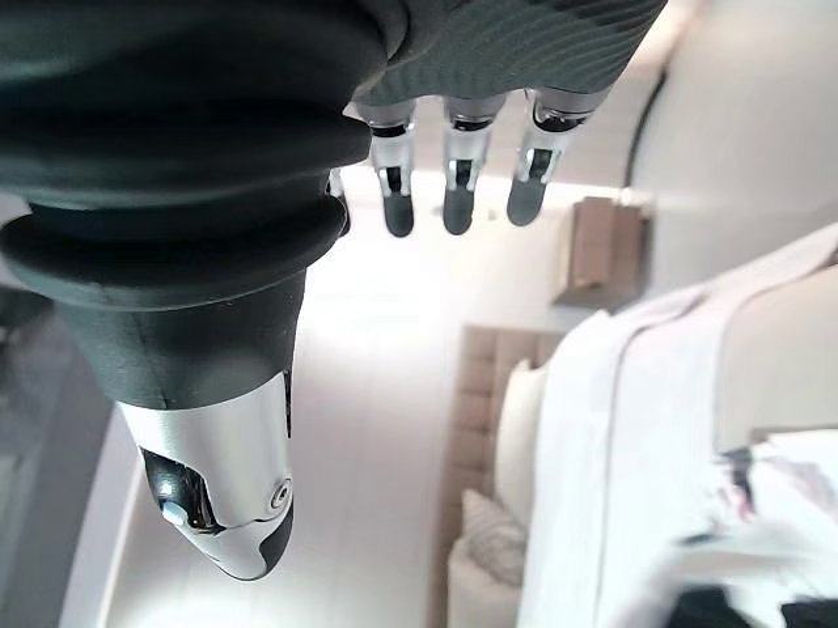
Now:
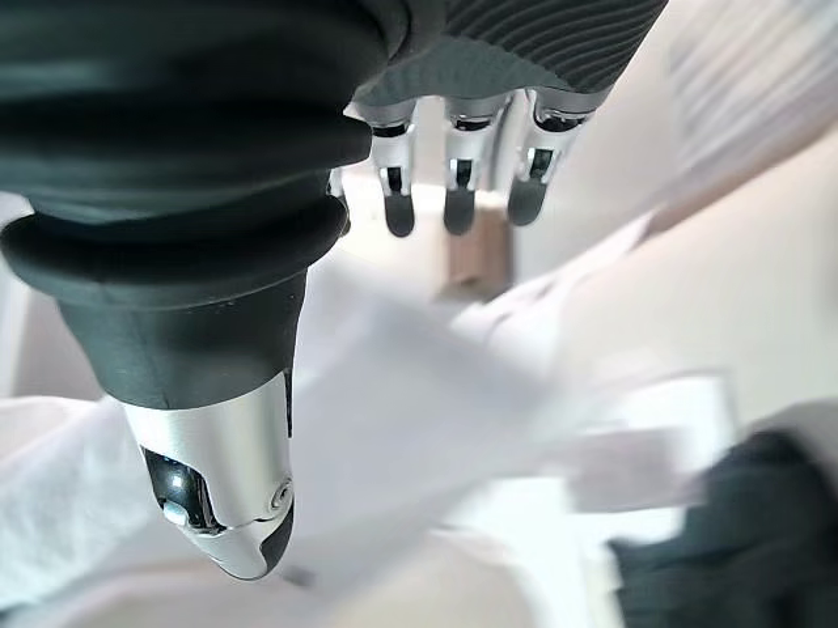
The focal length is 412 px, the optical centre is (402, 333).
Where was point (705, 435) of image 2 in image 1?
out of view
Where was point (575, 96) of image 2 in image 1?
on the gripper
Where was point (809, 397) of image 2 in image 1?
out of view
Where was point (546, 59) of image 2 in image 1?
on the gripper
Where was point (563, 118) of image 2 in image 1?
on the gripper
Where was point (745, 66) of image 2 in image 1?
out of view
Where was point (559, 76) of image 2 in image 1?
on the gripper
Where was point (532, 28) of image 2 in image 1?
on the gripper
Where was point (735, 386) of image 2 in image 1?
out of view
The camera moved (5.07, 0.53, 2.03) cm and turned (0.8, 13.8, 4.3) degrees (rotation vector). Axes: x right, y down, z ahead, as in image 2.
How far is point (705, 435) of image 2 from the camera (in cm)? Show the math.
Same point in image 1: out of view, so can't triangulate
Depth by eye ~ 40.4 cm
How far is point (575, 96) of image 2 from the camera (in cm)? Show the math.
Same point in image 1: it moves with the camera, so can't triangulate
Depth by eye ~ 11.2 cm
